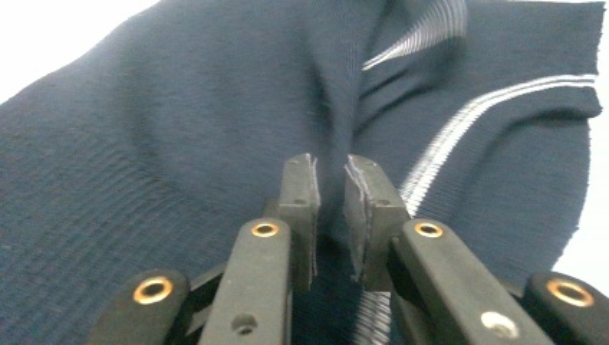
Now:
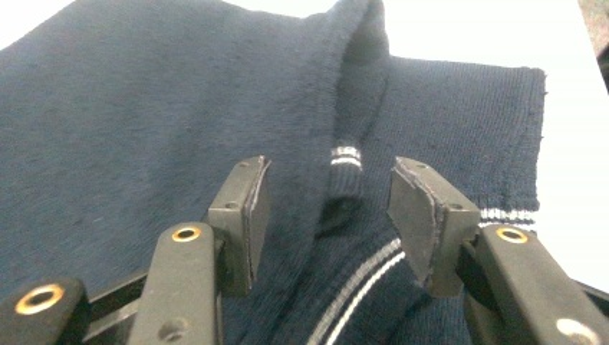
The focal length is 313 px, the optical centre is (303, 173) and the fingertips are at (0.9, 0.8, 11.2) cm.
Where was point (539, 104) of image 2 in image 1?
[597, 44]
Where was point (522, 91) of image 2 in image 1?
[583, 28]
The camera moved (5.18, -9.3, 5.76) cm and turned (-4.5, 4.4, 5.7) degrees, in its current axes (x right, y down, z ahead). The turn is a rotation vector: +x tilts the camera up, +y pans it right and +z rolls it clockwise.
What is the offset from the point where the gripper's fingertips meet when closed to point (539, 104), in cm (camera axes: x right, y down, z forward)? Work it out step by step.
In image 1: (597, 44)
Lens distortion: small
With the camera's turn undone = (597, 44) rotated by (4.5, -4.4, -5.7) degrees = (550, -3)
Disparity in y = -3 - 104 = -107 px
Pixels from centre = -3 - 173 = -176 px
Depth = (focal length * move down - pixels from centre * move ahead) / disparity = (313 * (-9.3) - (-176) * 5.76) / (-107) = (-2910.9 - (-1013.76)) / (-107) = -1897.14 / (-107) = 17.7 cm
Right of the camera: about 13.5 cm
Down from the camera: about -4.0 cm
From the fingertips = (right, down, depth) - fingertips = (13.5, -4.0, 17.7) - (0.9, 0.8, 11.2) = (12.6, -4.8, 6.5) cm
Between the fingers? no
